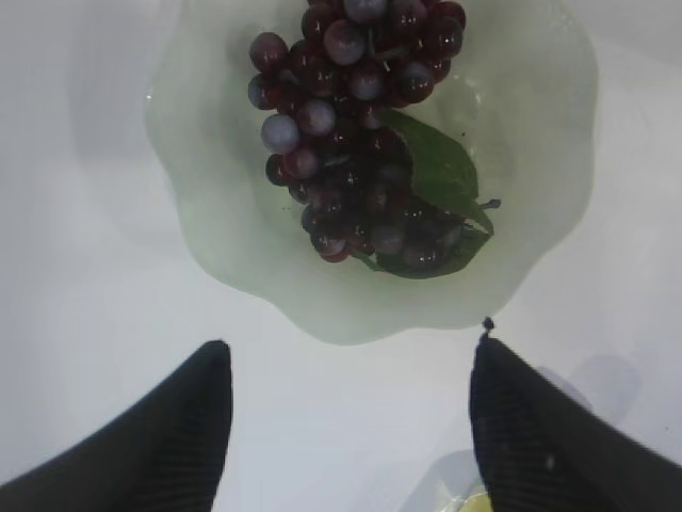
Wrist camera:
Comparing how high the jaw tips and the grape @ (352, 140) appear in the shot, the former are lower.
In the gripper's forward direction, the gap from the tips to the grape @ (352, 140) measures 0.15 m.
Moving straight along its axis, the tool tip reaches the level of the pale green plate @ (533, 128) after 0.19 m.
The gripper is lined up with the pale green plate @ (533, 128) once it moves 0.10 m right and 0.03 m up.
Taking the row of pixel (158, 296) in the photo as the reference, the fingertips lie below it.
